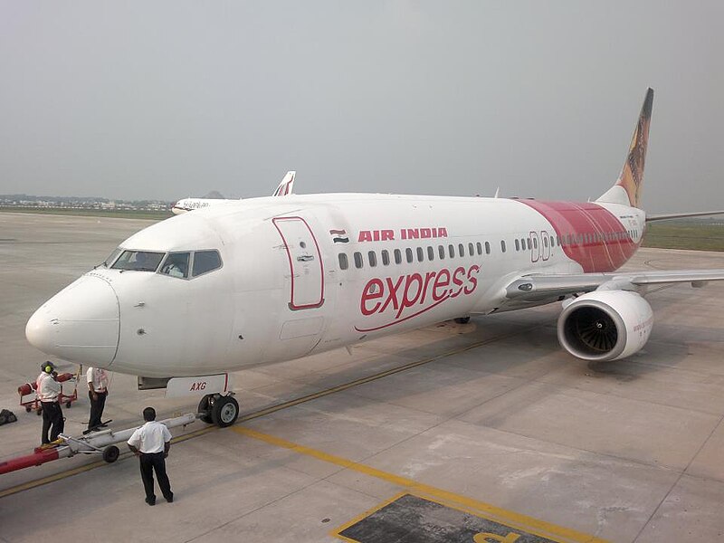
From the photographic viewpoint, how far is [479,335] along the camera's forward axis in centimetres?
1814

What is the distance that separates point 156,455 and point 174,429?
2.78 meters

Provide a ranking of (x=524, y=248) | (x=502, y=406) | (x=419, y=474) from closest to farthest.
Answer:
(x=419, y=474)
(x=502, y=406)
(x=524, y=248)

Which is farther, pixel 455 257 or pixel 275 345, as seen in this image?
pixel 455 257

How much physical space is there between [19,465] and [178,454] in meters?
2.25

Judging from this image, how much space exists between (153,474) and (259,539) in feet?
7.58

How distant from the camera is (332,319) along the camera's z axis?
10.9 m

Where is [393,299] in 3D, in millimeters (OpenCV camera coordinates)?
(628, 555, 12250)

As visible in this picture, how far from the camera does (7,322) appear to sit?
18641mm

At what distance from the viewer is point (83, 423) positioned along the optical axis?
34.7 ft

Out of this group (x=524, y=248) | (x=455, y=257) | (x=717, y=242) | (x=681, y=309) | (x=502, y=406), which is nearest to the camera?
(x=502, y=406)

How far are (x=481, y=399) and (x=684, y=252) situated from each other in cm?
5058

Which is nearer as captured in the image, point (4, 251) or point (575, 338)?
point (575, 338)

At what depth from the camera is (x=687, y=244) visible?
67.4 metres

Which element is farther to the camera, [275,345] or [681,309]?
[681,309]

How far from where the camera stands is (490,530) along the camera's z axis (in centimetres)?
708

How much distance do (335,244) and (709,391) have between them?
8.55 m

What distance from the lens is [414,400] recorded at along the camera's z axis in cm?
1200

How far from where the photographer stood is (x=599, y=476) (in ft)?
28.3

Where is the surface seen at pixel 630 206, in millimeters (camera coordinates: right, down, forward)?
(11842, -2856, 26875)

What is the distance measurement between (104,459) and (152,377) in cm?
133

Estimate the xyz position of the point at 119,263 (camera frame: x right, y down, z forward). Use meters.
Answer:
(-3.70, -0.12, 9.30)

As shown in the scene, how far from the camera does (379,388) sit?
41.9 ft
